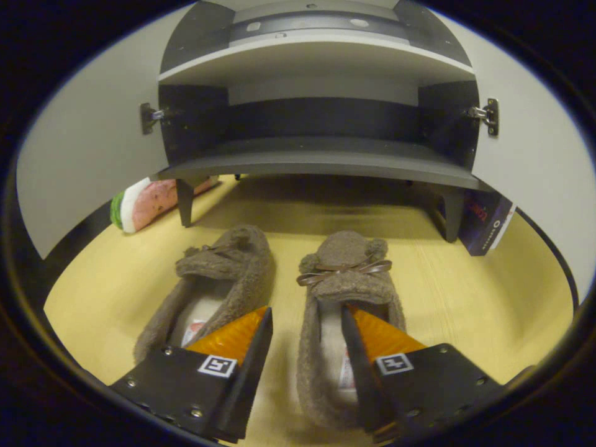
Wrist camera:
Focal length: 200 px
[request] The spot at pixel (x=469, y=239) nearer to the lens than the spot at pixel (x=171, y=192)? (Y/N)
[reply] Y
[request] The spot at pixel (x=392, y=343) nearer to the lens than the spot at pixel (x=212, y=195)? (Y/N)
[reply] Y
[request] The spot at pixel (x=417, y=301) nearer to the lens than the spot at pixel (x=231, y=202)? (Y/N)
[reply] Y
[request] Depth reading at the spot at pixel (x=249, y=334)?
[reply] Its depth is about 0.100 m.
